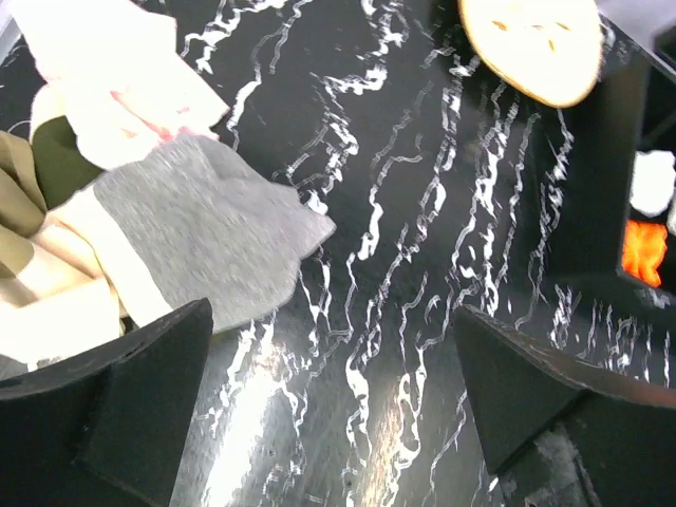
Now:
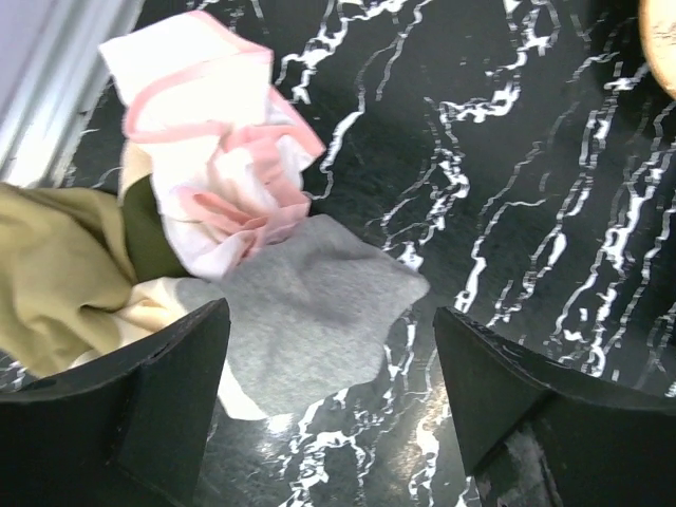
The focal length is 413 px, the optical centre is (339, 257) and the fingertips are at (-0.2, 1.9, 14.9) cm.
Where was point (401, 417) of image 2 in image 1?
[329, 359]
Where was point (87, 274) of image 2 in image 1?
out of view
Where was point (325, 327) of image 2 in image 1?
[241, 213]
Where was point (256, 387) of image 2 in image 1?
[179, 292]
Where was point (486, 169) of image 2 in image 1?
[370, 131]
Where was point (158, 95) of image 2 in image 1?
[69, 43]
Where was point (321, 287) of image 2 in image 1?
[234, 193]
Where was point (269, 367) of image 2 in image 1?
[192, 264]
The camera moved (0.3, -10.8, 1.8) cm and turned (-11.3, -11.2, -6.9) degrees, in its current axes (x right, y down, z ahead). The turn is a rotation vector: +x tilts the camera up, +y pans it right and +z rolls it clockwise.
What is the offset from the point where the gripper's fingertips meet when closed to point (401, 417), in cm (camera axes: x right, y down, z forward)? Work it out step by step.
Match in image 1: (329, 359)
Lens distortion: small
With the camera's turn undone = (329, 359) rotated by (11.3, 11.2, 6.9) degrees = (402, 279)
Parallax in y = 279 - 417 = -138 px
Pixels from centre = 279 - 257 = 22 px
Depth = (focal length · move down - pixels from centre · move ahead) / parallax = (413 · (-10.8) - 22 · 1.8) / (-138) = (-4460.4 - 39.6) / (-138) = -4500 / (-138) = 32.6 cm
Right of the camera = (x - centre x) · depth / focal length = (401 - 339) · 32.6 / 413 = 4.9 cm
Down from the camera = (y - centre y) · depth / focal length = (417 - 257) · 32.6 / 413 = 12.6 cm
From the fingertips = (right, down, depth) - fingertips = (4.9, 12.6, 32.6) - (-0.2, 1.9, 14.9) = (5.1, 10.7, 17.7) cm
Would closing now pinch that exact spot? no
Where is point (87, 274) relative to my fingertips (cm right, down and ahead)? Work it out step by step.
Match in image 1: out of view, so can't triangulate
Depth ≈ 21.6 cm
Right of the camera ≈ -13.4 cm
Down from the camera ≈ 0.9 cm
From the fingertips = (right, down, depth) - fingertips = (-13.4, 0.9, 21.6) - (-0.2, 1.9, 14.9) = (-13.2, -1.0, 6.7) cm
Would closing now pinch that exact spot? no
